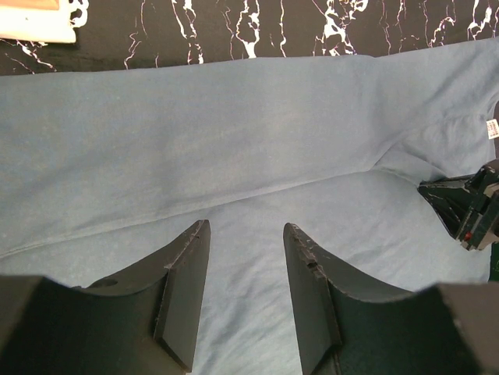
Prompt: Please say whether the blue-grey cloth @ column 323, row 144 lies to the right of the robot's hand. Answer yes or no.
Response: Yes

Prompt: What's the distance to the blue-grey cloth @ column 323, row 144 from the camera position?
Response: Approx. 0.330m

